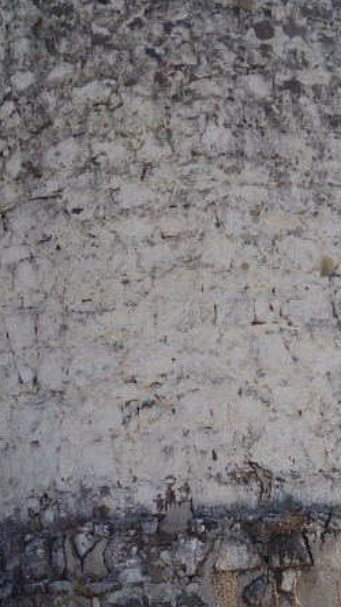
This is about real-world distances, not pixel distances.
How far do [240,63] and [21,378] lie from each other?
2.41 meters

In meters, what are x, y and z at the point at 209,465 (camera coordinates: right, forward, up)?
(0.23, 6.57, -0.95)

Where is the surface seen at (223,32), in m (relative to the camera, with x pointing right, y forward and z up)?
(0.33, 7.28, 1.71)

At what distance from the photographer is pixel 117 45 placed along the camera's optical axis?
7.36 m

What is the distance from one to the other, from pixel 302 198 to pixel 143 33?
1.47 metres

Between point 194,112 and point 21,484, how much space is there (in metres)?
2.55

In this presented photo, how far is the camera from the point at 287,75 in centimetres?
727

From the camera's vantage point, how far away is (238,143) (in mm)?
7074

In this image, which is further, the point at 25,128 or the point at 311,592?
the point at 25,128

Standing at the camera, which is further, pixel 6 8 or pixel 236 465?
pixel 6 8

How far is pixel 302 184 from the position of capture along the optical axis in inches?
279

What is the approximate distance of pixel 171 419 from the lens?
21.9ft

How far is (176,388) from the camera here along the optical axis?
22.0ft

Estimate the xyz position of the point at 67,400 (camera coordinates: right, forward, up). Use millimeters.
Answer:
(-627, 6885, -590)

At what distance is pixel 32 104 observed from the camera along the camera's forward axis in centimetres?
751

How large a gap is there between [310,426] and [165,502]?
3.19 feet

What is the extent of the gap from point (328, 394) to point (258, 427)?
0.49 m

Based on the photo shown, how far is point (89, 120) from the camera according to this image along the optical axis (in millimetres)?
7279

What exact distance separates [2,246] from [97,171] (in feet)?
2.67

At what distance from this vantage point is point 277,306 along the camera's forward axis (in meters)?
6.86
